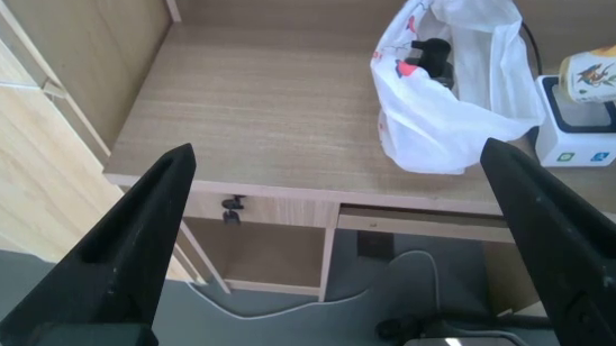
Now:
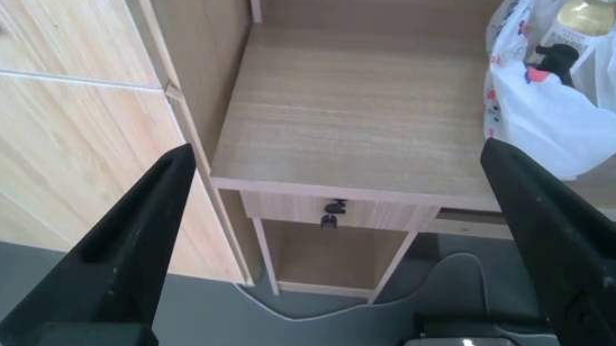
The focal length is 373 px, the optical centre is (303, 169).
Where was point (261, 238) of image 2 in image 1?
[189, 236]
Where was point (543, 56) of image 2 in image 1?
[421, 51]
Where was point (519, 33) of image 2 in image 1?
[407, 28]
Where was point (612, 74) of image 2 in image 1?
[504, 68]
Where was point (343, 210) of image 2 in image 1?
[241, 206]
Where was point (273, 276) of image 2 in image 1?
[218, 275]
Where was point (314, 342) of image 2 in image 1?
[263, 339]
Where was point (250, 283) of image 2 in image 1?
[201, 282]
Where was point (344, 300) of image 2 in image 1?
[295, 298]
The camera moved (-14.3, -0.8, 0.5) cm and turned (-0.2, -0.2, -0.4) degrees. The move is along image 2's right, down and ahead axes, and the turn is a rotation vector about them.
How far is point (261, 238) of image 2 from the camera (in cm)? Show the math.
Same point in image 1: (189, 236)
Lens distortion: small
With the camera's turn undone = (189, 236) rotated by (0.2, 0.2, 0.4) degrees = (190, 234)
Parallax in x = 190 - 261 = -71 px
Pixels from centre = 190 - 303 = -113 px
Depth = (focal length * move right - pixels from centre * move ahead) / parallax = (373 * (-14.3) - (-113) * 0.5) / (-71) = (-5333.9 - (-56.5)) / (-71) = -5277.4 / (-71) = 74.3 cm
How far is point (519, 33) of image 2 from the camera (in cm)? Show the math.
Same point in image 1: (407, 28)
Lens distortion: small
With the camera's turn undone = (407, 28) rotated by (0.2, 0.2, 0.4) degrees = (410, 27)
Parallax in x = 410 - 519 = -109 px
Pixels from centre = 410 - 303 = 107 px
Depth = (focal length * move right - pixels from centre * move ahead) / parallax = (373 * (-14.3) - 107 * 0.5) / (-109) = (-5333.9 - 53.5) / (-109) = -5387.4 / (-109) = 49.4 cm
